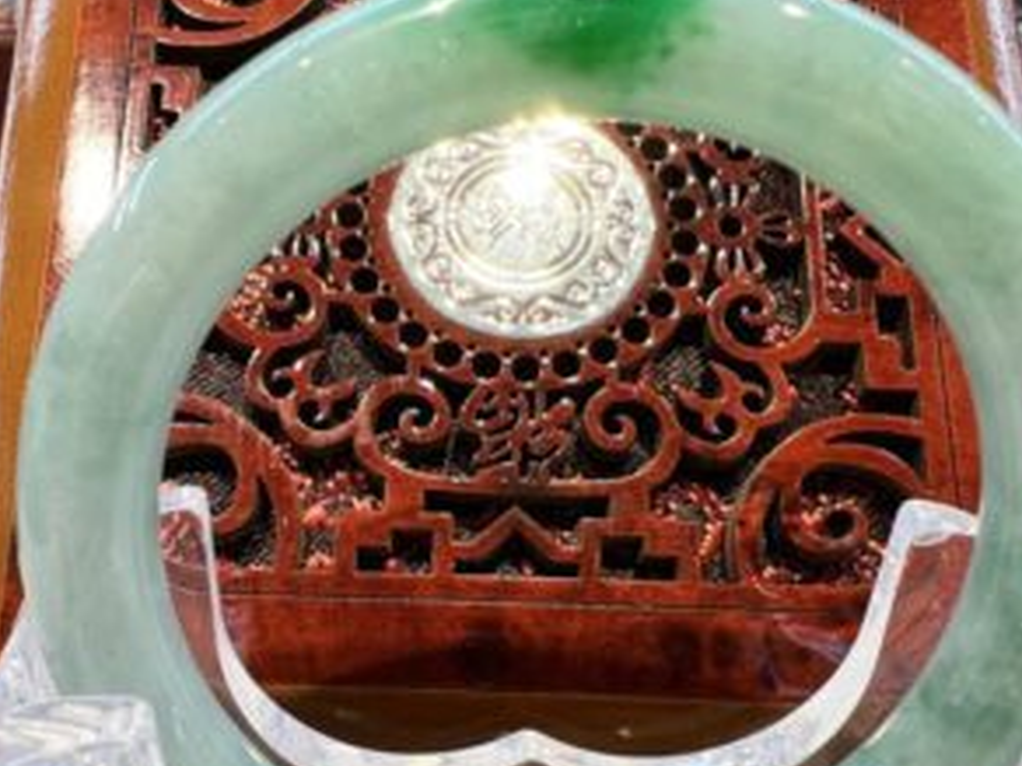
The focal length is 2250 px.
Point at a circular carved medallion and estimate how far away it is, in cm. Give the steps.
Location: (523, 229)
Endpoints: (390, 229), (656, 225)
Size in the image = sqrt((656 - 390)**2 + (229 - 225)**2) = 266 px
Actual size ~ 2.5 cm
Depth = focal length * actual size / size in the image = 2250 * 2.5 / 266 = 21.1 cm
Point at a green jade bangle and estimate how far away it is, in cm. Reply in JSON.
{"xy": [684, 82], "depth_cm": 14.6}
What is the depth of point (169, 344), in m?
0.151
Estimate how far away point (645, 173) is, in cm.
21.4
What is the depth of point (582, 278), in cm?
21.1
